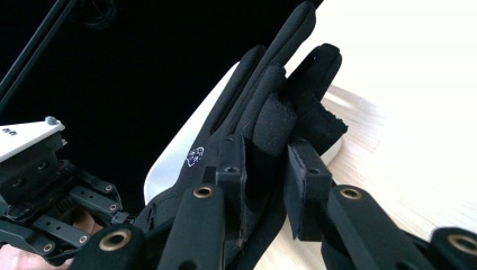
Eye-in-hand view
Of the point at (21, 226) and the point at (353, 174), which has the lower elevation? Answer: the point at (353, 174)
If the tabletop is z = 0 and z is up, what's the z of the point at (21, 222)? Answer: 249 mm
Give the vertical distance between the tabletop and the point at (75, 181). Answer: 228 mm
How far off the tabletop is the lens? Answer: 283 mm
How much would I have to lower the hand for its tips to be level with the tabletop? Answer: 205 mm
